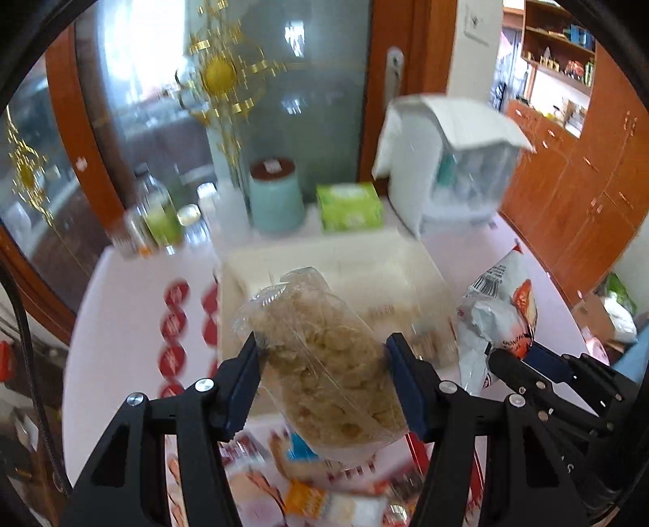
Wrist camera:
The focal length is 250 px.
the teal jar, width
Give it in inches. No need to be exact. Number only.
4
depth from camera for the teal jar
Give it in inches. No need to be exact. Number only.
18
